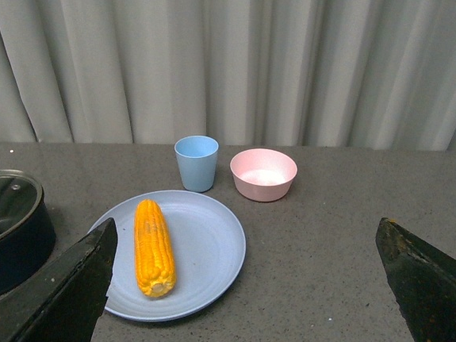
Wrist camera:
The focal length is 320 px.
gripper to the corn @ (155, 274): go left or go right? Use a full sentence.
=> The lateral correction needed for the corn is to the left.
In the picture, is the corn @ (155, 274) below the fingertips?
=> Yes.
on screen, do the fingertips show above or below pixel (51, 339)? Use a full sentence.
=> In the image, the fingertips are above pixel (51, 339).
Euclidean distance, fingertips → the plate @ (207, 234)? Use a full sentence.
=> Right now, the plate is 15.3 inches from the gripper tips.
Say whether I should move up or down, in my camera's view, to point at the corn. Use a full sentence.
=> In image space, the end effector points at the corn after moving down.
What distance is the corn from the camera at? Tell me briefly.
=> Measured from the camera, the corn is 14.4 inches away.
